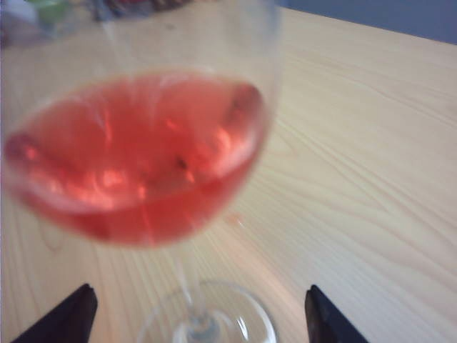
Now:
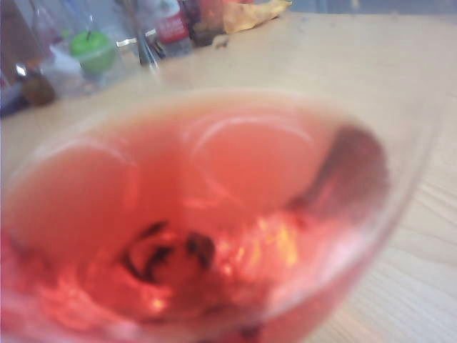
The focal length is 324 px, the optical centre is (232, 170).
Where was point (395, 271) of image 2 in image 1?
[307, 214]
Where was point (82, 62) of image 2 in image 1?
[38, 9]
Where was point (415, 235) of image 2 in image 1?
[325, 190]
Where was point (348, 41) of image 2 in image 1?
[300, 30]
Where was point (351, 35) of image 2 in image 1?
[304, 25]
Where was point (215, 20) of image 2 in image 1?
out of view
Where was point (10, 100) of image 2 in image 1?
out of view
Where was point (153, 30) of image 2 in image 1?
out of view
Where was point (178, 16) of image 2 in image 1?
out of view
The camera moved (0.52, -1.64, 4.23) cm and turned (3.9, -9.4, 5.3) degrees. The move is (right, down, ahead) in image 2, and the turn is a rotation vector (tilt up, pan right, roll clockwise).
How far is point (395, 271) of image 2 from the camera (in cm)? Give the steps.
Same point in image 1: (307, 214)
Lens distortion: small
Without the rotation = (307, 214) rotated by (-3.9, 9.4, -5.3) degrees = (372, 230)
Parallax in y = 230 - 271 = -41 px
Pixels from centre = 230 - 170 = 60 px
Depth = (focal length × move down - pixels from centre × move ahead) / parallax = (324 × (-1.64) - 60 × 4.23) / (-41) = (-531.36 - 253.8) / (-41) = -785.16 / (-41) = 19.2 cm
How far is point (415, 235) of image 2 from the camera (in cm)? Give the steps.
Same point in image 1: (325, 190)
Lens distortion: small
Without the rotation = (325, 190) rotated by (-3.9, 9.4, -5.3) degrees = (389, 202)
Parallax in y = 202 - 235 = -33 px
Pixels from centre = 202 - 170 = 32 px
Depth = (focal length × move down - pixels from centre × move ahead) / parallax = (324 × (-1.64) - 32 × 4.23) / (-33) = (-531.36 - 135.36) / (-33) = -666.72 / (-33) = 20.2 cm
